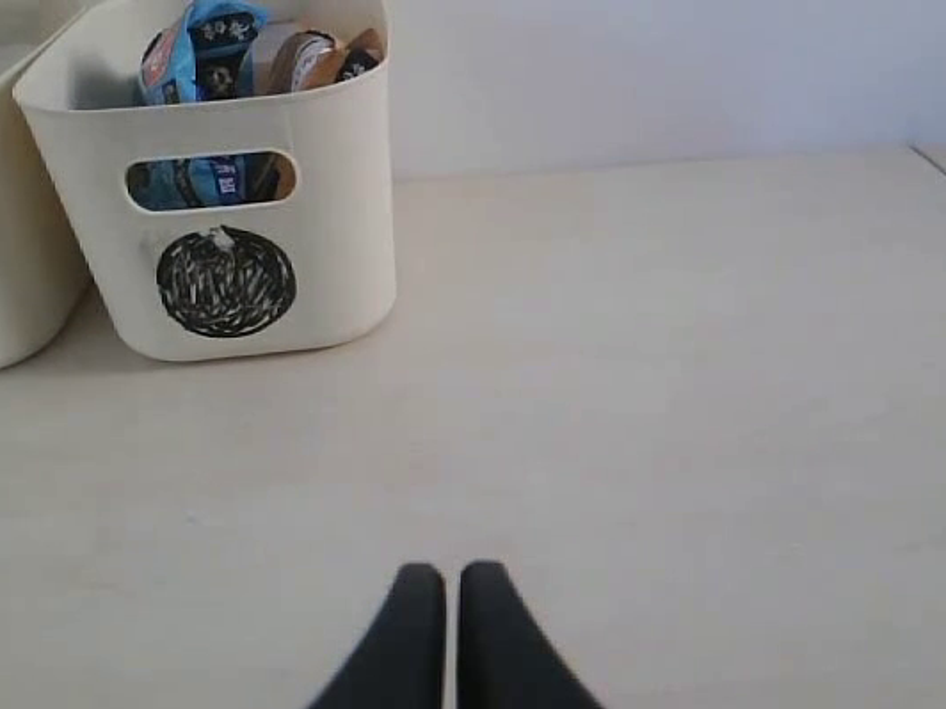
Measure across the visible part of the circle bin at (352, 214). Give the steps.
True size ~ 16.1 cm
Edges: (53, 182), (391, 177)
Size in the image = sqrt((391 - 53)**2 + (182 - 177)**2) = 338 px
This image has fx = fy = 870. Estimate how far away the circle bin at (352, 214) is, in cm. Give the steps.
Distance = focal length * true size / size in the image = 870 * 16.1 / 338 = 41.4 cm
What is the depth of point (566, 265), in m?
0.553
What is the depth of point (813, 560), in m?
0.346
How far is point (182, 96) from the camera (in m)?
0.463
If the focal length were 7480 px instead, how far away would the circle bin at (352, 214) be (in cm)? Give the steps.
Distance = focal length * true size / size in the image = 7480 * 16.1 / 338 = 356.3 cm
